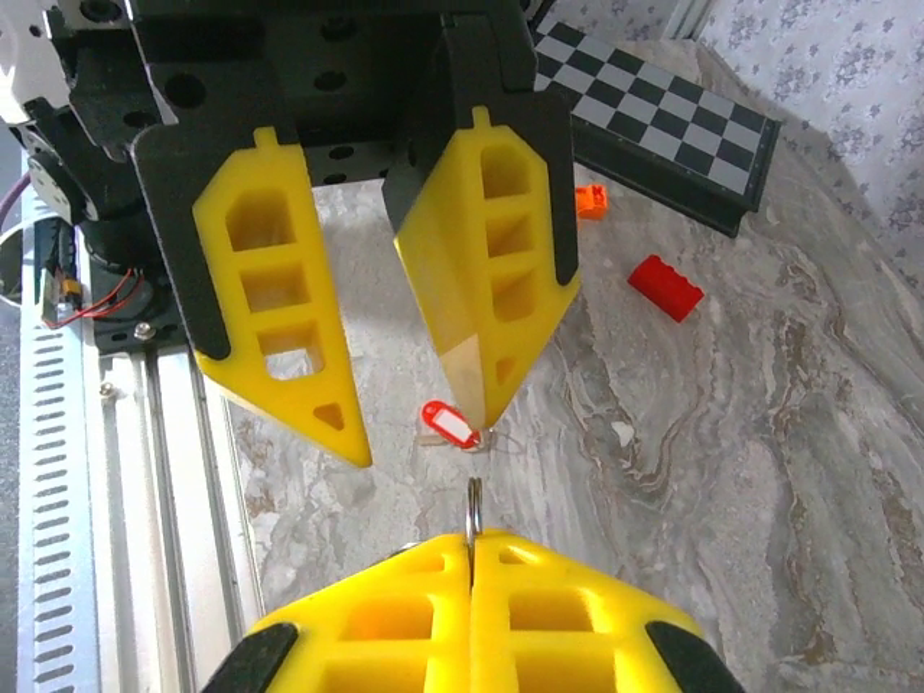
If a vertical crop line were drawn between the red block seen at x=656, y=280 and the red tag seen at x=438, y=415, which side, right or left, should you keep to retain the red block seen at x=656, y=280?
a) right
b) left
a
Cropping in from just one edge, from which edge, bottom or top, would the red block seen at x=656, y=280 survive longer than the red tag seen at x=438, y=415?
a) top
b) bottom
b
